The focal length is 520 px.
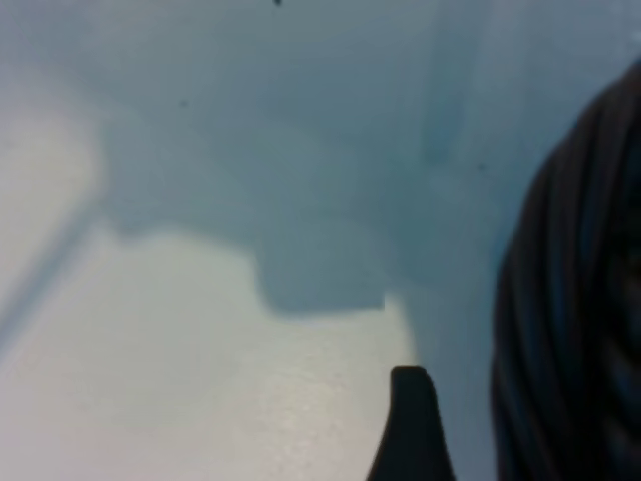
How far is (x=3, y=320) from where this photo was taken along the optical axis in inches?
4.75

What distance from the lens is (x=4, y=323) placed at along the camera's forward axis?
12.1 cm

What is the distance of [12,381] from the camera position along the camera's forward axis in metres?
0.123

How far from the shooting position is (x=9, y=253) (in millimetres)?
118
